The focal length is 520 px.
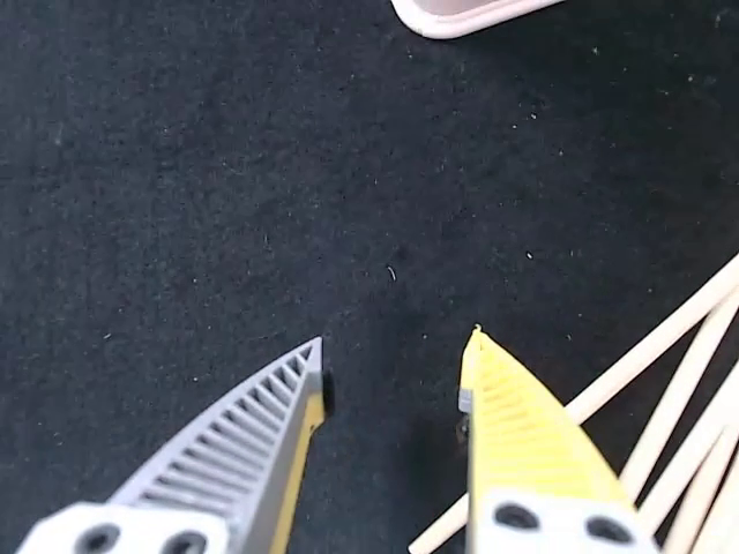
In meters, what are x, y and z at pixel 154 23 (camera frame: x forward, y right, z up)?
(0.205, -0.079, 0.096)

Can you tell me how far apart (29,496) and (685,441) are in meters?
0.192

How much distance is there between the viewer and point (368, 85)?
0.617ft

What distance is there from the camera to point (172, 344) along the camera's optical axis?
168 millimetres

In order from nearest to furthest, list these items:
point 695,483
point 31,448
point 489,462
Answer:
point 489,462 < point 695,483 < point 31,448

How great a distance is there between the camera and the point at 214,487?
0.270ft

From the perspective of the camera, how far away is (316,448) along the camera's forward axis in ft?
0.509

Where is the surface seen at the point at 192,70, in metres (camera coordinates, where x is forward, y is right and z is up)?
(0.197, -0.061, 0.074)

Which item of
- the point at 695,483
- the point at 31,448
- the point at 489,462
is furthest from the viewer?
the point at 31,448

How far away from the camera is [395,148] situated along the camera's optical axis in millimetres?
180

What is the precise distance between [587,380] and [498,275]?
0.130ft

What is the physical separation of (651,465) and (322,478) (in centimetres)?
9.1

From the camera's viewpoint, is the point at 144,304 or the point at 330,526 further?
the point at 144,304

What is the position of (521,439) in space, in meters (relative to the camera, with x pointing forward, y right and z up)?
(0.094, 0.029, -0.030)

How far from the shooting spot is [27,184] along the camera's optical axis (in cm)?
19.0

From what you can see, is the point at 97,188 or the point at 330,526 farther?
the point at 97,188

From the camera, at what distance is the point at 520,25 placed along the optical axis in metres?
0.189

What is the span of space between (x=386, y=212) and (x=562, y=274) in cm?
5.9

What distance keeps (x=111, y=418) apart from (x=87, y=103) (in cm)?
11.6

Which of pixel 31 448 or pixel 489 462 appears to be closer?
pixel 489 462

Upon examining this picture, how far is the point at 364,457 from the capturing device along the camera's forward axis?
15.3cm

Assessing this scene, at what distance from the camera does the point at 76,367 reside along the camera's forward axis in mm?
169

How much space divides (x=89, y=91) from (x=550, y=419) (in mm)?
194
